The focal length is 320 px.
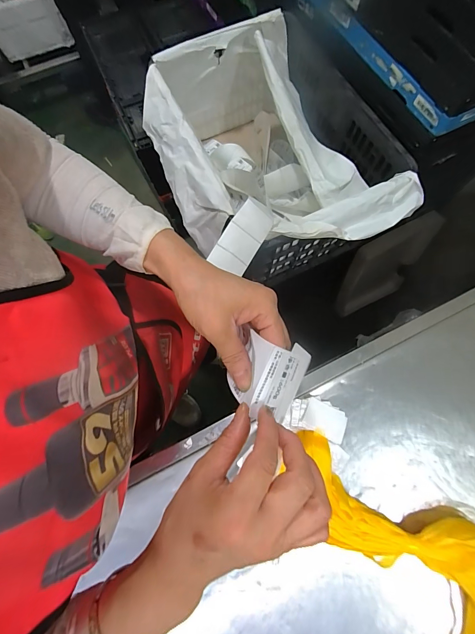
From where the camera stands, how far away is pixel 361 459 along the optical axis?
47.8cm

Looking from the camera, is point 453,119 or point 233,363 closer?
point 233,363

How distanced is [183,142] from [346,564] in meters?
0.716

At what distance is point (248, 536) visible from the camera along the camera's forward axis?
0.216 m

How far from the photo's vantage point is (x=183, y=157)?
1.796ft

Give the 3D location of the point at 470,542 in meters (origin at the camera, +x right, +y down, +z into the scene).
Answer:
(0.276, 0.259, 0.419)

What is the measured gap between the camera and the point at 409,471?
47.5 cm

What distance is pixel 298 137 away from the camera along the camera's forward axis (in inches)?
22.70

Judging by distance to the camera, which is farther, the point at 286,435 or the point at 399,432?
the point at 399,432

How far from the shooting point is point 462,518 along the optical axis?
459 millimetres

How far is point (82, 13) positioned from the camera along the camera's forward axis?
1.111 meters

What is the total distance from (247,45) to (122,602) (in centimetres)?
89.1

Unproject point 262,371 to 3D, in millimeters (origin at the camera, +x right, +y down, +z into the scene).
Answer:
(20, 41, 266)

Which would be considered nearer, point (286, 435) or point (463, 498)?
point (286, 435)

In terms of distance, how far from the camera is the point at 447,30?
1.262 feet

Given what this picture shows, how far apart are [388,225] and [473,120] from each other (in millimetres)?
215

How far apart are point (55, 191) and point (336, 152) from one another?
0.538m

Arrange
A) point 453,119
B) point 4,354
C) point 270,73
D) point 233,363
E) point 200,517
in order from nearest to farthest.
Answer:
point 4,354 < point 200,517 < point 233,363 < point 453,119 < point 270,73

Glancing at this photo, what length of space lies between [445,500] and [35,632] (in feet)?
1.558

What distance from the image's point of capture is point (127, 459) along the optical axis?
28.9 cm

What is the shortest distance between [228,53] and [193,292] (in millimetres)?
669

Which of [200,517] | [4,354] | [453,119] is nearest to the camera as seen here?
[4,354]

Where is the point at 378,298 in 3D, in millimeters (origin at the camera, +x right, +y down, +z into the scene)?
(592, -97, 1344)
